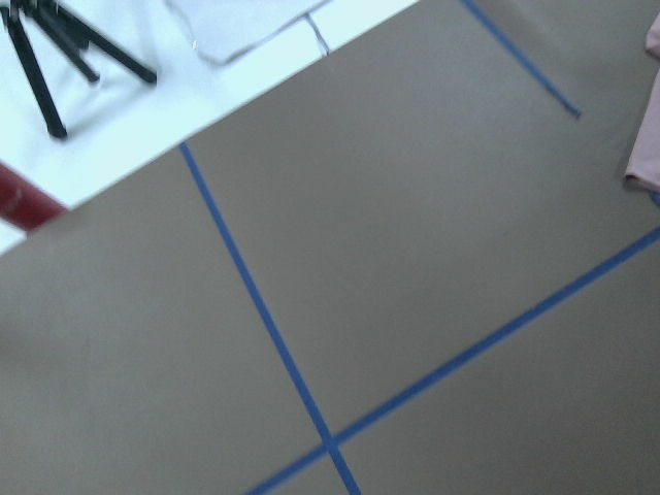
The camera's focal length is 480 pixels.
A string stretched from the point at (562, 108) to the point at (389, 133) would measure 0.194 m.
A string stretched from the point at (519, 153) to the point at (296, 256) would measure 0.270 m.
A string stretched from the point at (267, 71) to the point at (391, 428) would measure 0.578 m.
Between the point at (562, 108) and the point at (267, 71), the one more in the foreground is the point at (562, 108).
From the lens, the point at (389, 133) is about 0.567 m away.
